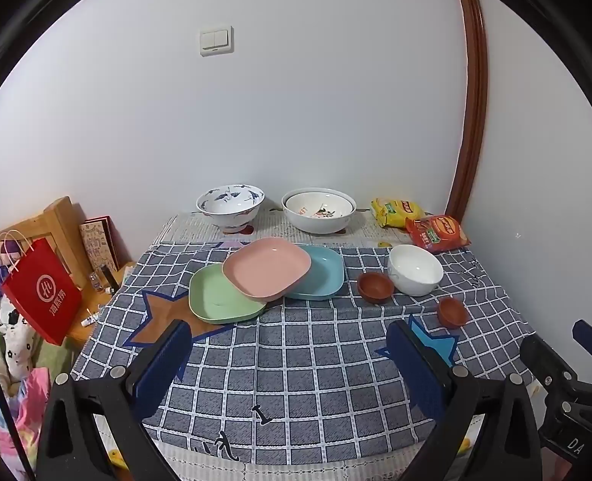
- distance from the spot at pixel [154, 280] to the spot at pixel [166, 239]? In millimetres, please. Just the number.
= 171
- Figure out the depth difference between the spot at pixel [154, 280] and the closer spot at pixel [232, 364]
In millimetres, please. Just the number.
= 122
- Find the depth of the spot at pixel [465, 193]. In millimetres, please. Just the number.
= 668
- In terms of distance to the camera, which is greater: the spot at pixel [188, 155] or the spot at pixel [396, 337]?
= spot at pixel [188, 155]
- Who's farther from the camera here, the spot at pixel [389, 410] or the spot at pixel [166, 239]?
= spot at pixel [166, 239]
- I'm wondering how far the spot at pixel [396, 337] is from the spot at pixel [389, 410]. In millimetres, please. Just the number.
= 246
